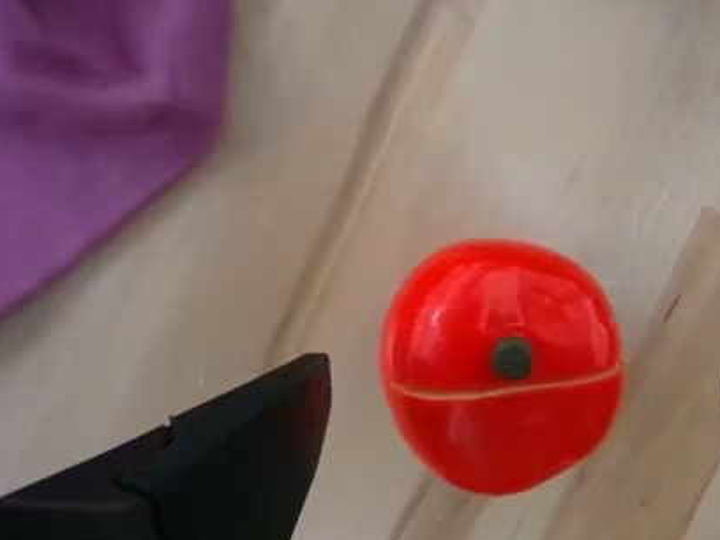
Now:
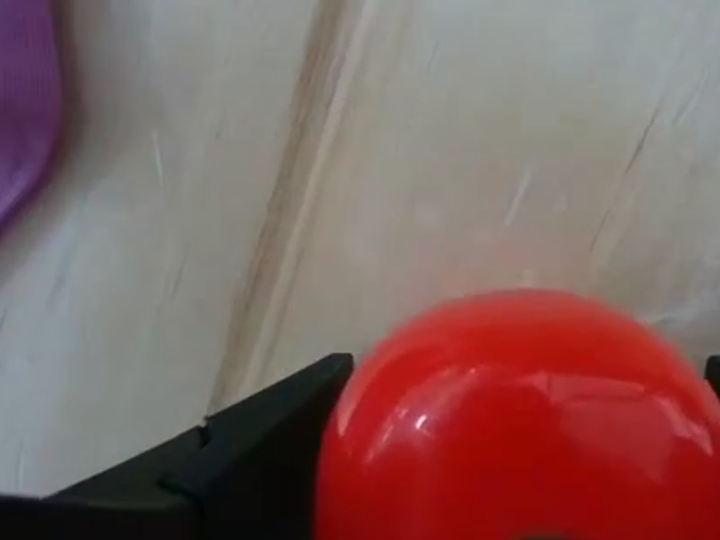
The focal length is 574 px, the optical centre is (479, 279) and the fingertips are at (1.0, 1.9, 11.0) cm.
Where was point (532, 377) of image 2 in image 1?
[511, 267]
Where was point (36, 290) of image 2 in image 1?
[165, 241]
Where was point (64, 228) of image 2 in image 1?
[191, 204]
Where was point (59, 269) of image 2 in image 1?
[184, 230]
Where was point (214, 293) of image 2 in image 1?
[289, 254]
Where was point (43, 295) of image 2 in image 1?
[171, 247]
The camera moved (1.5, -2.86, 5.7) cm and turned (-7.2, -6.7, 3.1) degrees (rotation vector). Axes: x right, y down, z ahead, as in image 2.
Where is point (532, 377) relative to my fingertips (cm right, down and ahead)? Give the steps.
Same point in image 1: (511, 267)
Lens distortion: small
Without the rotation = (511, 267) rotated by (7.2, 6.7, -3.1) degrees = (577, 190)
Shift in y = 190 − 377 = -187 px
Pixels from centre = 190 − 279 = -89 px
Depth = (focal length × move down − pixels from centre × move ahead) ÷ shift = (574 × (-2.86) − (-89) × 5.7) ÷ (-187) = (-1641.64 − (-507.3)) ÷ (-187) = -1134.34 ÷ (-187) = 6.1 cm
Right of the camera = (x − centre x) × depth ÷ focal length = (532 − 479) × 6.1 ÷ 574 = 0.6 cm
Down from the camera = (y − centre y) × depth ÷ focal length = (377 − 279) × 6.1 ÷ 574 = 1.0 cm
Offset = (right, down, depth) − fingertips = (0.6, 1.0, 6.1) − (1.0, 1.9, 11.0) = (-0.4, -0.9, -4.9) cm
If I closed now, would that point be between the fingertips? no
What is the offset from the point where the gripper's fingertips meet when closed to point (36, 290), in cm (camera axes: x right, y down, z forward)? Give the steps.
Same point in image 1: (165, 241)
Lens distortion: small
Without the rotation = (165, 241) rotated by (7.2, 6.7, -3.1) degrees = (240, 186)
Shift in x = 240 − 36 = 204 px
Pixels from centre = 240 − 479 = -239 px
Depth = (focal length × move right − pixels from centre × move ahead) ÷ shift = (574 × 1.5 − (-239) × 5.7) ÷ 204 = (861 − (-1362.3)) ÷ 204 = 2223.3 ÷ 204 = 10.9 cm
Right of the camera = (x − centre x) × depth ÷ focal length = (36 − 479) × 10.9 ÷ 574 = -8.4 cm
Down from the camera = (y − centre y) × depth ÷ focal length = (290 − 279) × 10.9 ÷ 574 = 0.2 cm
Offset = (right, down, depth) − fingertips = (-8.4, 0.2, 10.9) − (1.0, 1.9, 11.0) = (-9.4, -1.7, -0.1) cm
If I closed now, would that point be between the fingertips? no
